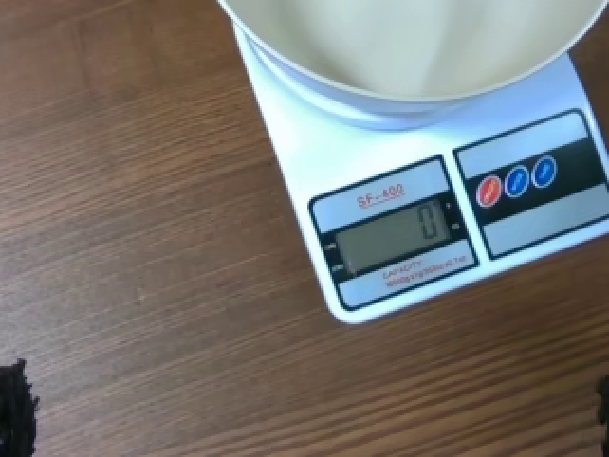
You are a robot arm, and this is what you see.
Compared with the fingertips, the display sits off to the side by 3.3 centimeters to the right.
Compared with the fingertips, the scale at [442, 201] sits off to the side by 5.2 centimeters to the right.
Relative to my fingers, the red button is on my right.
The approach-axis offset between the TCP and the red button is 19.3 centimeters.
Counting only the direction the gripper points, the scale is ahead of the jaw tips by 18.8 centimeters.
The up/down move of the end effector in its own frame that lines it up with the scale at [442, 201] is 6.2 centimeters down.
